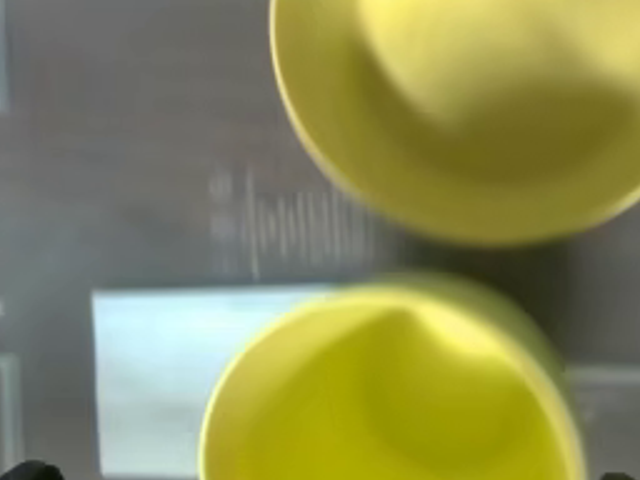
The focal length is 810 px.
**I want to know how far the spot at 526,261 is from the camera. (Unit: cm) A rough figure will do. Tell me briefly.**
Approximately 27 cm.

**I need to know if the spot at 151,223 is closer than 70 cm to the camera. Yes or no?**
yes

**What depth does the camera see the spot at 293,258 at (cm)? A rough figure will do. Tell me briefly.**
The camera is 29 cm from the spot at 293,258.

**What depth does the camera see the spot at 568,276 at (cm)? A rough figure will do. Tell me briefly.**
Somewhere near 27 cm.

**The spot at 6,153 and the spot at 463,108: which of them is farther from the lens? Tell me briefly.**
The spot at 6,153 is the more distant one.

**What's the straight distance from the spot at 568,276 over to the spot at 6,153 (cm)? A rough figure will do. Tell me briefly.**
They're about 22 cm apart.

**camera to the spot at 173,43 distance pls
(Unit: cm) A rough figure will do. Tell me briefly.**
I'd say 30 cm.

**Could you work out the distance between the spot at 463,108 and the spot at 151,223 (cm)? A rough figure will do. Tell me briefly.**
Close to 13 cm.

